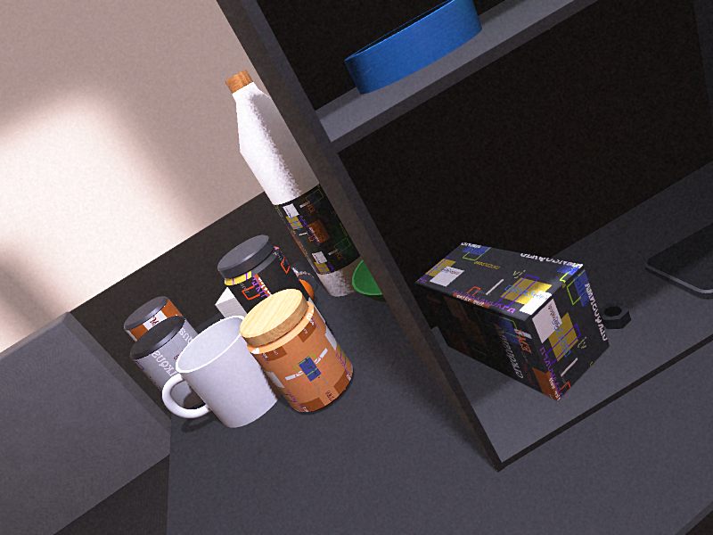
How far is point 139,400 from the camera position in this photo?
5.310 ft

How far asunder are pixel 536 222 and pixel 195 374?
38.0 centimetres

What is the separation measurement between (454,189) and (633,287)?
174mm

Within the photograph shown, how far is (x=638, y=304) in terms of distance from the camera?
37.4 cm

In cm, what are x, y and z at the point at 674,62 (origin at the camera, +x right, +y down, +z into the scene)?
(30.2, -19.5, 43.9)

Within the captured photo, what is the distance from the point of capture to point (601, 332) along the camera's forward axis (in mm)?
345

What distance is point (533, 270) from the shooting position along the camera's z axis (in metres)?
0.34

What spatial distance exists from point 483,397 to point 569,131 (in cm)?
26.3

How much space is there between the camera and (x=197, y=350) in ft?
1.78

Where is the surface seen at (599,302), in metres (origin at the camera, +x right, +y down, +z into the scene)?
(0.209, 0.030, 0.396)

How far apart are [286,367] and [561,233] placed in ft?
1.01

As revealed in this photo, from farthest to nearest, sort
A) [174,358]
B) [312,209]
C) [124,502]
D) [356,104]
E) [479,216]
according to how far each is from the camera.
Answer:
[124,502]
[312,209]
[174,358]
[479,216]
[356,104]

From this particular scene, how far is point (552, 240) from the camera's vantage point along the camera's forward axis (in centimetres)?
47.5

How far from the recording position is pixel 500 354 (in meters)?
0.36

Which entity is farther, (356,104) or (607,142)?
(607,142)

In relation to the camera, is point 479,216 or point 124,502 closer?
point 479,216

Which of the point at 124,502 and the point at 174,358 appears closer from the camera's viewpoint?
the point at 174,358

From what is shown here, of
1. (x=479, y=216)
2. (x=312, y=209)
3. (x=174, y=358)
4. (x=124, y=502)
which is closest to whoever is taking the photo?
(x=479, y=216)

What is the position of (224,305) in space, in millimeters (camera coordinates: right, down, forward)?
(-198, 57, 689)

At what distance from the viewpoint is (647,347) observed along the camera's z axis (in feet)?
1.10

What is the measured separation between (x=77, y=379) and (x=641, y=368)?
5.455ft

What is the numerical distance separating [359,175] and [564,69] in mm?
209

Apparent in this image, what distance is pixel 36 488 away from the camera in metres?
1.57
